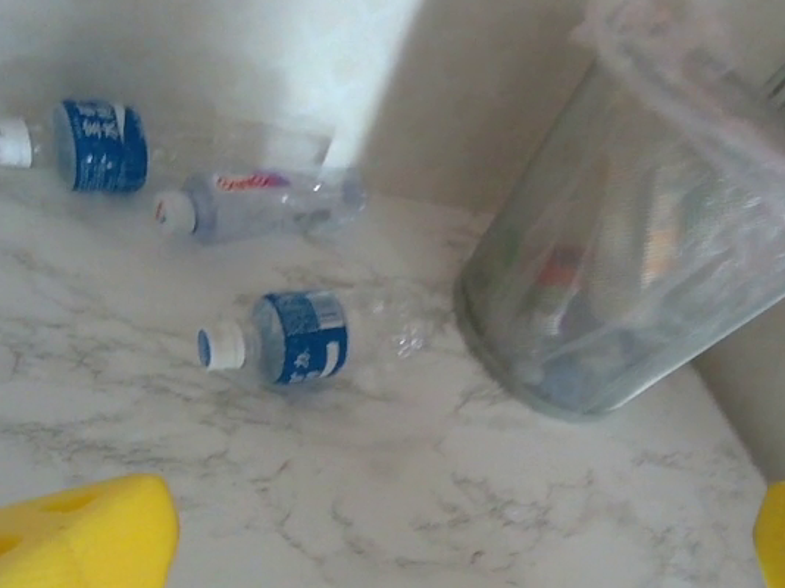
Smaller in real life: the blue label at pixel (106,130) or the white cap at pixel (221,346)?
the white cap
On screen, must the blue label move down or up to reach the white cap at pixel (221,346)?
down
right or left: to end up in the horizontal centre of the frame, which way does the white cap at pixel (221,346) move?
right
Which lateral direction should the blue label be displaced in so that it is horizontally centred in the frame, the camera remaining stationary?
right
